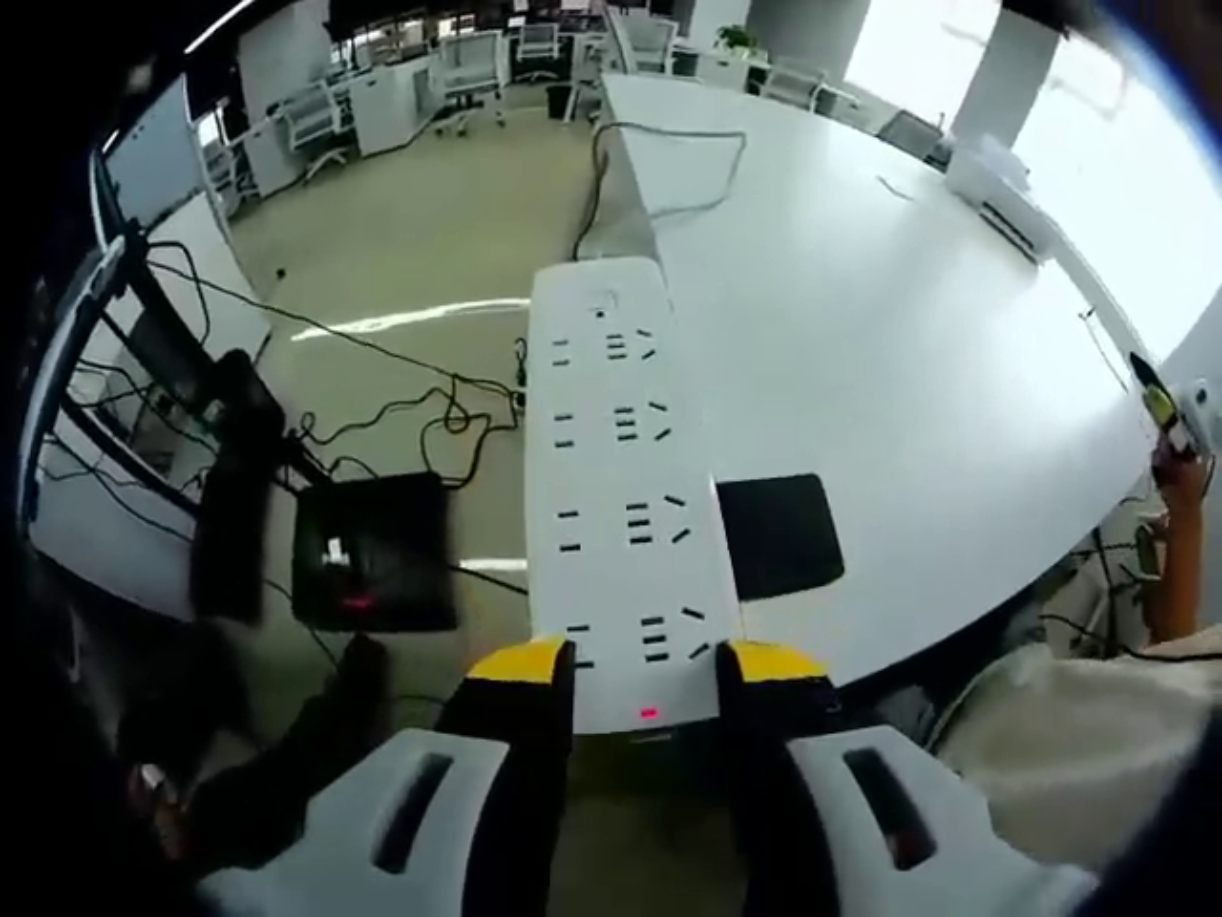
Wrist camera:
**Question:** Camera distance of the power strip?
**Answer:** 147 mm

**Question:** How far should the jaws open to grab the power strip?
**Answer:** 72 mm

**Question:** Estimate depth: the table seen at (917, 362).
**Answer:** 232 mm

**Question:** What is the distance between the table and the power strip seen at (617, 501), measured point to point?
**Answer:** 240 mm

